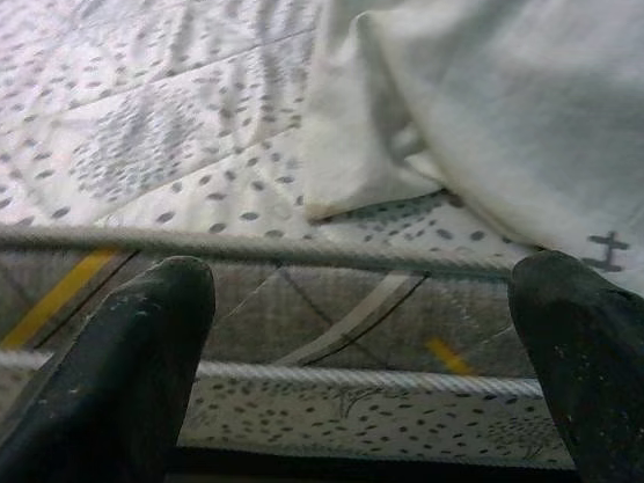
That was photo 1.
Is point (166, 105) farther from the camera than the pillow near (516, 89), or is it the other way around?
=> The farther one is point (166, 105).
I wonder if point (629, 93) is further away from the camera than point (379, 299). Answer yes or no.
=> No.
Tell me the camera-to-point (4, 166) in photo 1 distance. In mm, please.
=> It's roughly 260 millimetres from the lens.
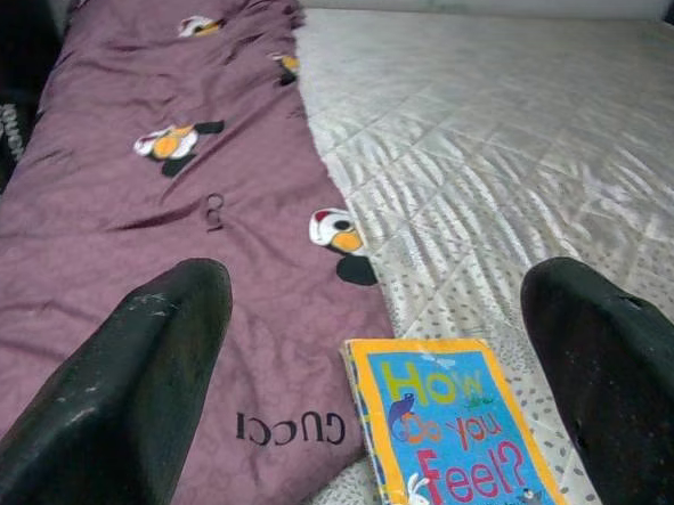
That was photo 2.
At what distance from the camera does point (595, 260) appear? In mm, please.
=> Roughly 605 millimetres from the viewpoint.
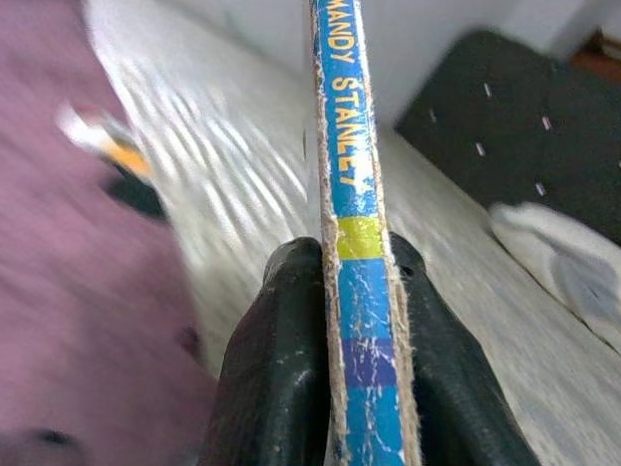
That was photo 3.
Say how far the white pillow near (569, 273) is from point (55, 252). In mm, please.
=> It comes to 1019 millimetres.
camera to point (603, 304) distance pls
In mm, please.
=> Maybe 869 millimetres.
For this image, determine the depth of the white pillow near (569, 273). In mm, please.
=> 919 millimetres.
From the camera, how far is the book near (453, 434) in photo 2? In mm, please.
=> Around 399 millimetres.
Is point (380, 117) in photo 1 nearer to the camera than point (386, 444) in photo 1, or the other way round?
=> It looks like point (380, 117) in photo 1 is nearer.
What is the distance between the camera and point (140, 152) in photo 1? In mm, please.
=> Somewhere near 272 millimetres.
